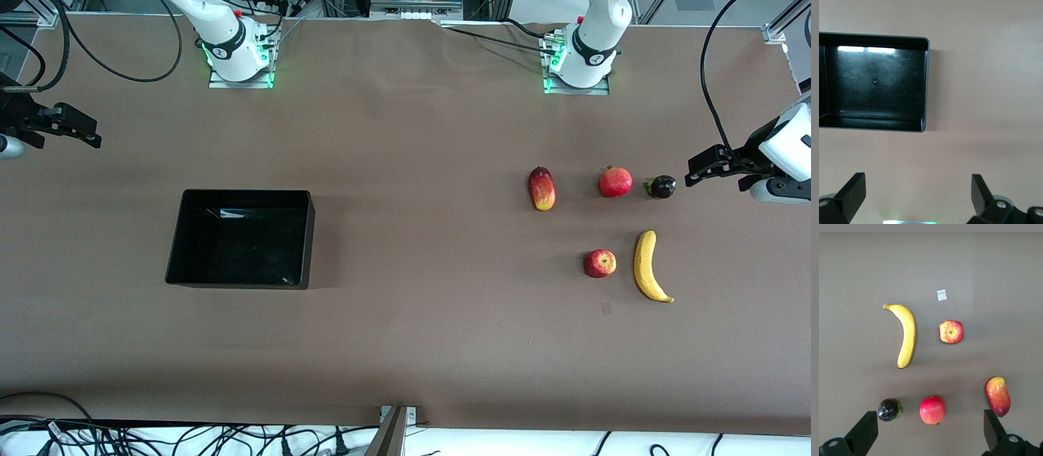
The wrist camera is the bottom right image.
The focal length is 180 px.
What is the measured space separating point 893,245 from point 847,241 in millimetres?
128

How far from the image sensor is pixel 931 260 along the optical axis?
1.690 ft

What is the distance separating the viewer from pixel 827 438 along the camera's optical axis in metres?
0.594

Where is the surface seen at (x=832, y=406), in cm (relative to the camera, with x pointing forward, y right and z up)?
(58.0, -30.7, -19.6)

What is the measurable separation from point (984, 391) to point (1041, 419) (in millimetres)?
213

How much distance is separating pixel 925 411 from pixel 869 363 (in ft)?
0.723

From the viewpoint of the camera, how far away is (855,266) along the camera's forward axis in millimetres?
527

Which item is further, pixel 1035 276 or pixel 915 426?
pixel 915 426

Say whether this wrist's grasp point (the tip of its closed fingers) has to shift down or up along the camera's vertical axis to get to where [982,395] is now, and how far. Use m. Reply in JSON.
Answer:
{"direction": "down", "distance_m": 0.099}

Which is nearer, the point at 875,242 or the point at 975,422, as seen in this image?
the point at 875,242

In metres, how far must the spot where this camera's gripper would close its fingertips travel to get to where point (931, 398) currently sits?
0.372

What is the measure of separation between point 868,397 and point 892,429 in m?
0.127

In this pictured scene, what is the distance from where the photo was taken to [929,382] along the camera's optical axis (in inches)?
21.89

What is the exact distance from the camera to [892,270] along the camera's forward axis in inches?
20.62

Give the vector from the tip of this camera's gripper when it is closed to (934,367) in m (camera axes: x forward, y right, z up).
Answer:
(0.387, 0.009, -0.008)

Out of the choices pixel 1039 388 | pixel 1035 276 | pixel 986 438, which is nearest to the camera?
pixel 986 438

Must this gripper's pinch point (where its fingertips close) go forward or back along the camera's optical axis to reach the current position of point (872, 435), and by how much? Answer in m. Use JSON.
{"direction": "back", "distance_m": 0.019}

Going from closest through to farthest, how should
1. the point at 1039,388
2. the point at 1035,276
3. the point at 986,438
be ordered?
the point at 986,438 < the point at 1035,276 < the point at 1039,388

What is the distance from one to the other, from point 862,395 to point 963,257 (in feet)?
1.680

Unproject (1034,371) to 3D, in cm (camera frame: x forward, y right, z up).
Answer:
(53.7, 32.1, -8.6)

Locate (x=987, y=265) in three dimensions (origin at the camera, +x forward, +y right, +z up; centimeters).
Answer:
(50.9, 16.1, 22.7)

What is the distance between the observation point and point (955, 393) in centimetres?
55.6

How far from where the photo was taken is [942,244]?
50.8 cm

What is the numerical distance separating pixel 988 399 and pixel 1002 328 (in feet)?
0.710

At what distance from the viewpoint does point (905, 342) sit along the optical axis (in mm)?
510

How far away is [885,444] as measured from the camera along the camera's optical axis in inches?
23.14

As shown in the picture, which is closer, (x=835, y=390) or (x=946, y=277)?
(x=946, y=277)
